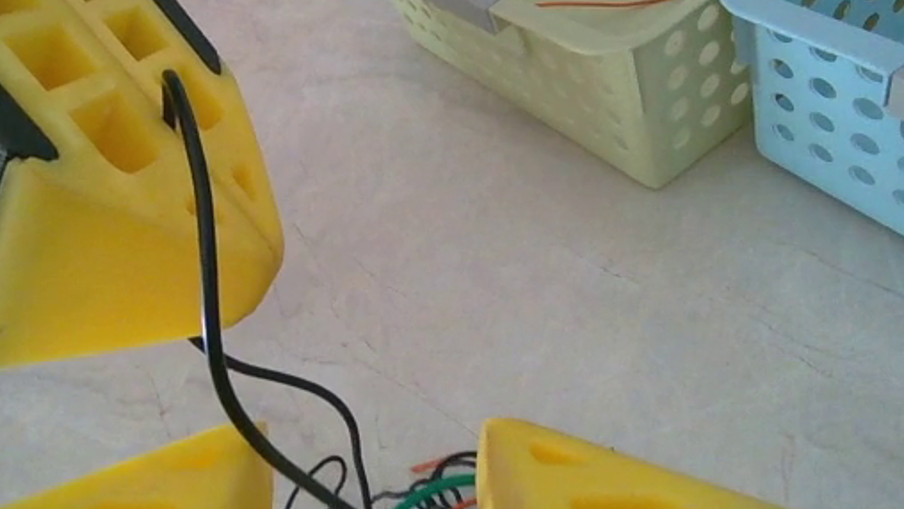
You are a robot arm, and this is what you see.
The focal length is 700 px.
Prompt: I'm aiming for the blue basket at (835, 2): left or right from here?
(A) left
(B) right
Response: B

Prompt: What two moves in the plane normal to the approach direction would put the TCP in line with the green basket at (645, 84)?
(A) right by 9 cm / up by 0 cm
(B) left by 9 cm / up by 0 cm
Response: A

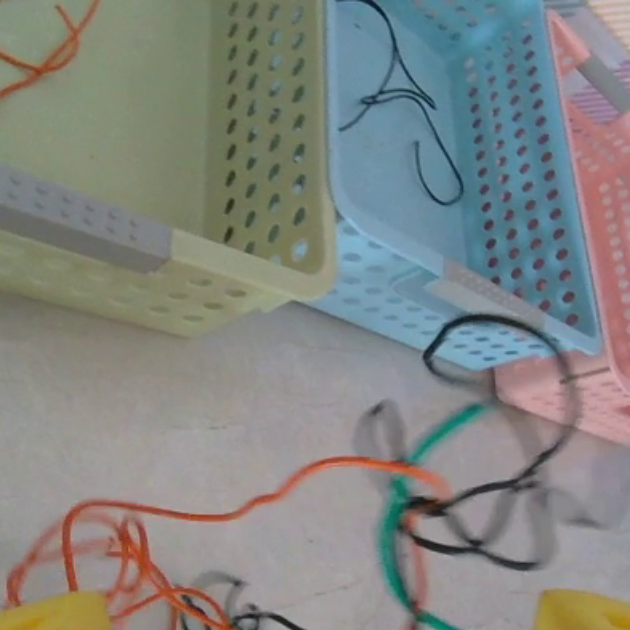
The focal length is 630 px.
Prompt: I'm aiming for the blue basket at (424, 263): left or right from here?
(A) left
(B) right
Response: B

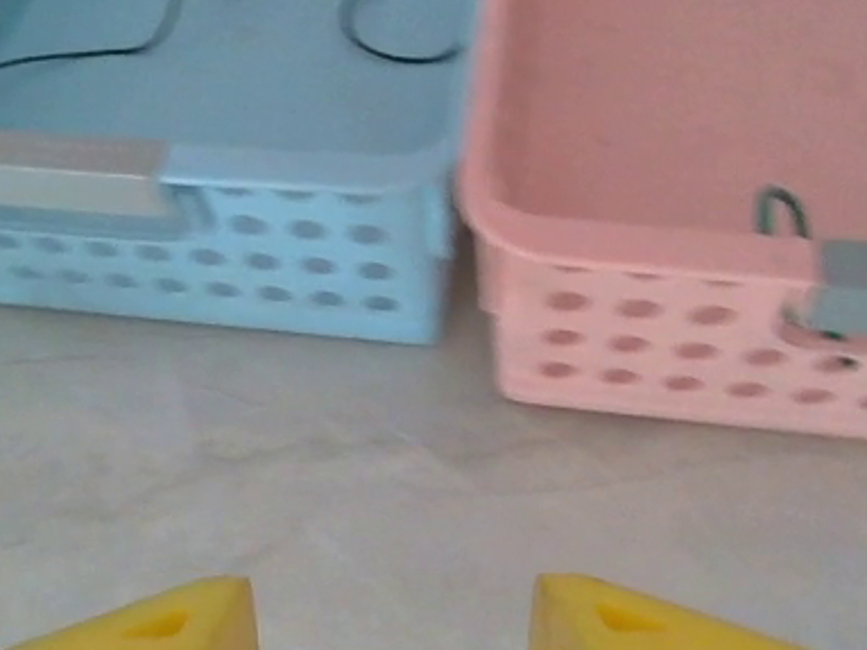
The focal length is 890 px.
Prompt: I'm aiming for the pink basket at (720, 23): left or right from here?
(A) right
(B) left
Response: A

